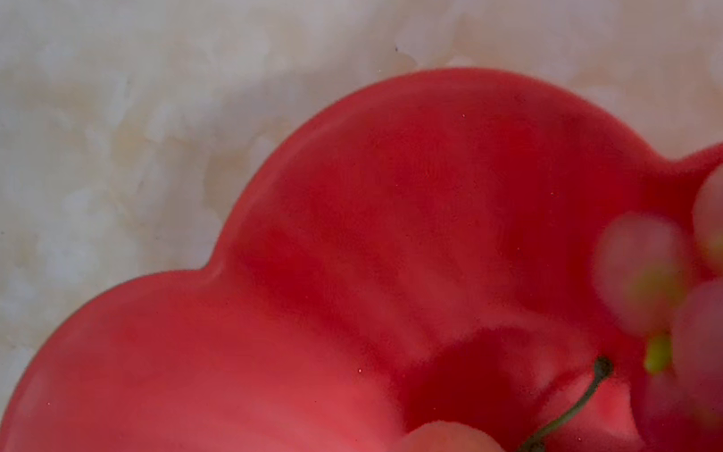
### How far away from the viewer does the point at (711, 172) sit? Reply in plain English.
It's about 8.0cm away.

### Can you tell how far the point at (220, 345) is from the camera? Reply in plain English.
About 13.8cm.

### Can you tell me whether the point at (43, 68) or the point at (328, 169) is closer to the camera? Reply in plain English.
The nearer one is the point at (328, 169).

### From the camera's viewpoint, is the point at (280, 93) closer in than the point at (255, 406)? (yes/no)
no

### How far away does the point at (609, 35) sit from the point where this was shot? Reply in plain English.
About 13.8cm from the camera.

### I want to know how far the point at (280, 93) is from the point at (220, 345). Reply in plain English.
Approximately 7.5cm.

